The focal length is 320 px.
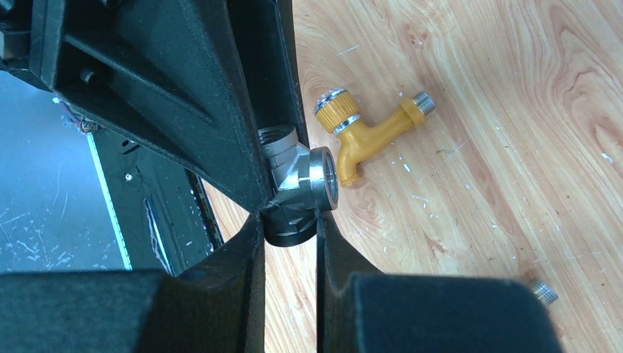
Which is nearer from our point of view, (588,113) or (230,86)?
(230,86)

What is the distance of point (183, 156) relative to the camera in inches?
4.54

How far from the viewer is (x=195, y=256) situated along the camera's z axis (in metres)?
0.363

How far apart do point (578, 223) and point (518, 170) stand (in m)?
0.059

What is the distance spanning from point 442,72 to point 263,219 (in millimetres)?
245

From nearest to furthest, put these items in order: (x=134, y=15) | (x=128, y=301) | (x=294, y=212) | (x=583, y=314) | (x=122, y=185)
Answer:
1. (x=128, y=301)
2. (x=134, y=15)
3. (x=294, y=212)
4. (x=583, y=314)
5. (x=122, y=185)

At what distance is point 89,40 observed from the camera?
92 millimetres

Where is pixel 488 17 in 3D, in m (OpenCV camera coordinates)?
(0.161, -0.141, 0.280)

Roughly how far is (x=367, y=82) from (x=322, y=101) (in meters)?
0.058

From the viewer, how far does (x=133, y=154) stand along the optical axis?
39.6cm

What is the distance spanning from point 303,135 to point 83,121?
1.387 feet

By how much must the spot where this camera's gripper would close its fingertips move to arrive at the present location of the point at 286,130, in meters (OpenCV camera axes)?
(-0.003, -0.037, -0.025)

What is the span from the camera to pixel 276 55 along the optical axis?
12.2 centimetres

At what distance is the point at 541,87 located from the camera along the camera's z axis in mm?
264

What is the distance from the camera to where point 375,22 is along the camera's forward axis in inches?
12.29

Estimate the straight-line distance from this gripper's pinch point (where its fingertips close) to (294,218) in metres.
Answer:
0.026

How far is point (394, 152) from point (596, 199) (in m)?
0.161

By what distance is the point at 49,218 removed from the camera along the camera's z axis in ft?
1.444

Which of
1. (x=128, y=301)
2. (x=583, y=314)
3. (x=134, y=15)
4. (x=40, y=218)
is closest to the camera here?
(x=128, y=301)

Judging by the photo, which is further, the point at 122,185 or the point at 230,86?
the point at 122,185

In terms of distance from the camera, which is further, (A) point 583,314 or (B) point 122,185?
(B) point 122,185

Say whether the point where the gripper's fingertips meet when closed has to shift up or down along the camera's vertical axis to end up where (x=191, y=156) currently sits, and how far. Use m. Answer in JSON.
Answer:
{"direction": "up", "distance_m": 0.026}

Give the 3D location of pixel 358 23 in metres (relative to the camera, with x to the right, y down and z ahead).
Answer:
(0.051, -0.152, 0.317)

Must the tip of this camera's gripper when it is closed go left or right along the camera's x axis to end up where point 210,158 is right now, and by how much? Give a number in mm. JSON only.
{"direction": "left", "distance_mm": 29}

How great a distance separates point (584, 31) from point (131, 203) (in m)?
0.493

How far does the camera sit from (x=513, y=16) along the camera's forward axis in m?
0.274

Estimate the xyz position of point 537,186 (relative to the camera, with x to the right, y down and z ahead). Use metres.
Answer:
(0.191, 0.010, 0.261)
